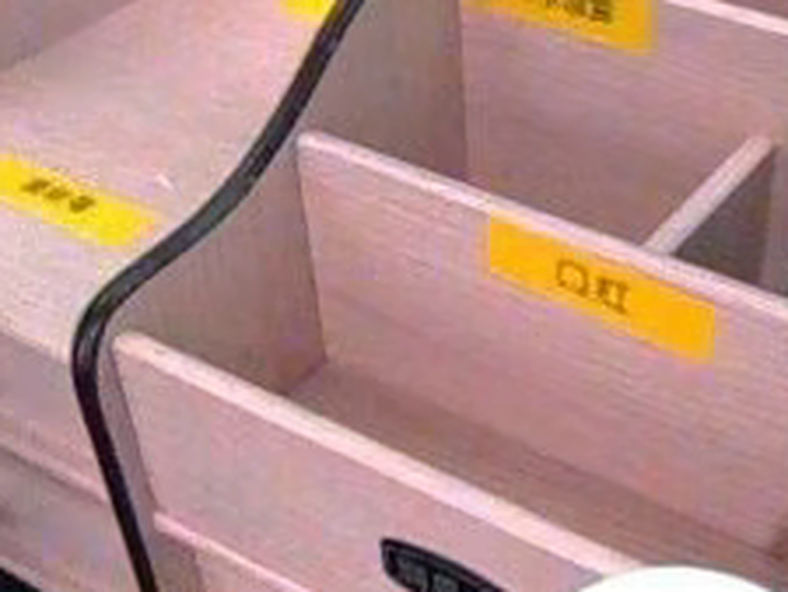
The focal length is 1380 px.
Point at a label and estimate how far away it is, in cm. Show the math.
Position in the image: (614, 292)
Edge pixels: (488, 239), (713, 337)
Span in pixels = √((713 - 488)² + (337 - 239)²) = 245 px
Real span ≈ 4.9 cm
Distance = focal length · real span / span in pixels = 1380 · 4.9 / 245 = 27.6 cm
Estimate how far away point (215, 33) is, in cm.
36.1
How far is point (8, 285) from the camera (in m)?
0.281
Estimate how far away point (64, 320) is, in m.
0.273
